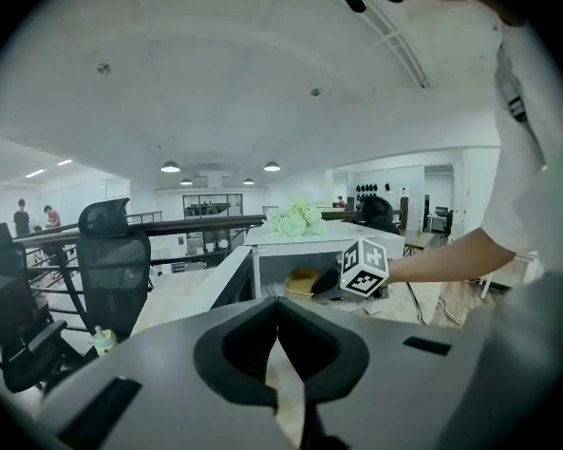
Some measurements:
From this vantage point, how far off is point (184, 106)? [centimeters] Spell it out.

Two hundred twenty-nine centimetres

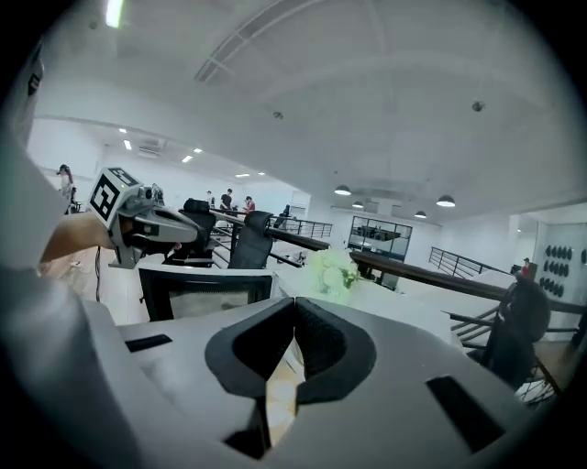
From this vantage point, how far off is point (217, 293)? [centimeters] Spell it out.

Thirty-three centimetres

